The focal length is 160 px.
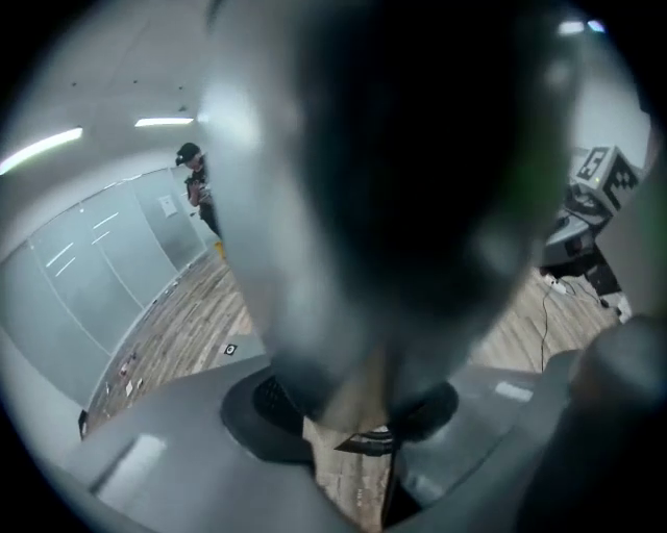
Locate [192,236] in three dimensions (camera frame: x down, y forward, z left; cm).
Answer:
(-81.5, 319.5, 372.6)

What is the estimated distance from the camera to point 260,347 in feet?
3.221

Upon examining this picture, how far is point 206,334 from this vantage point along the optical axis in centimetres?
117.2

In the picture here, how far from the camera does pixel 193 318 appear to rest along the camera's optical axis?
4.667 ft

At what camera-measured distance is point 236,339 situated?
107.4cm

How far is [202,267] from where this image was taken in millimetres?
2800

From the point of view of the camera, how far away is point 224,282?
1.939m

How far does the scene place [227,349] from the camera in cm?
100.6

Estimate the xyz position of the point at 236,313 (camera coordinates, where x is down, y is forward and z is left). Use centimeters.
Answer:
(44.4, 134.2, 96.9)

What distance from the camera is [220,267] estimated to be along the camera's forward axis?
8.136 ft

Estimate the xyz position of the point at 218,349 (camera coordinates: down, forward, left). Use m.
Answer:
(0.663, 1.020, 0.959)

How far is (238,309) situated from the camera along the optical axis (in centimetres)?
138.3
